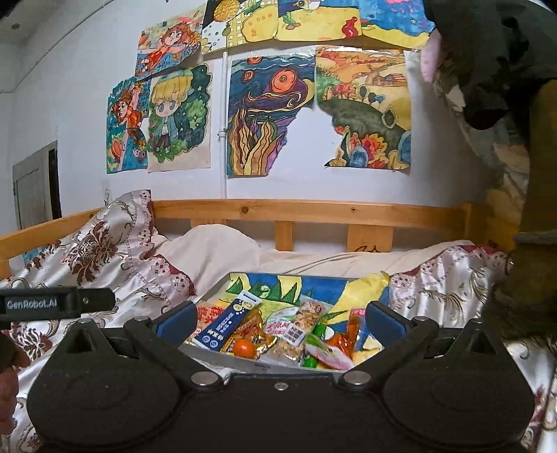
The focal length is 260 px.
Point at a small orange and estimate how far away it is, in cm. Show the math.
Pixel: (244, 347)
Opposite edges: (232, 346), (257, 350)
Span in pixels = √((257 − 232)² + (350 − 346)²) = 25 px
True span ≈ 3.6 cm
Depth = focal length × true span / span in pixels = 260 × 3.6 / 25 = 37.4 cm
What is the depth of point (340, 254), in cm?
62.0
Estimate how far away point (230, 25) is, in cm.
60.2
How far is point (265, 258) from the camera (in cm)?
63.6
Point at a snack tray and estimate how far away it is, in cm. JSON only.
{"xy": [223, 361], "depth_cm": 35.8}
